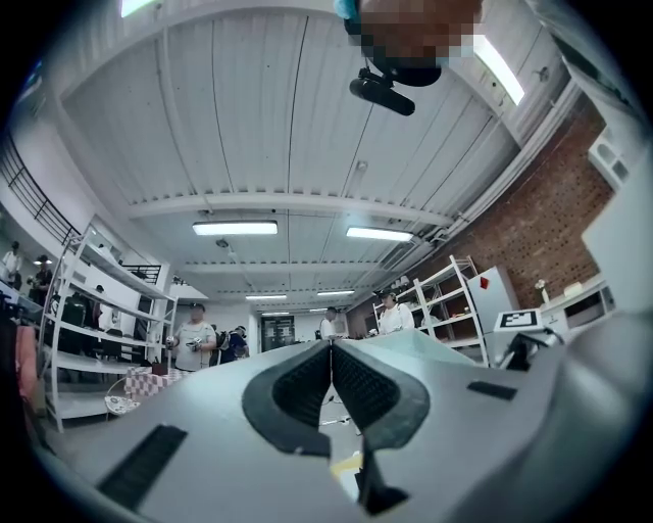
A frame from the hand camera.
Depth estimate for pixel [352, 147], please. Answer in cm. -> 154.5
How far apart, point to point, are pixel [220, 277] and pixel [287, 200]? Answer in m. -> 3.458
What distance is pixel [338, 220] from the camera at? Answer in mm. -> 2657
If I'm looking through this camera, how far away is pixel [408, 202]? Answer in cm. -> 241.2
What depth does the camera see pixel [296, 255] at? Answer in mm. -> 3539
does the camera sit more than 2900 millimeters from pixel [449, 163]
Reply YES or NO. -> NO
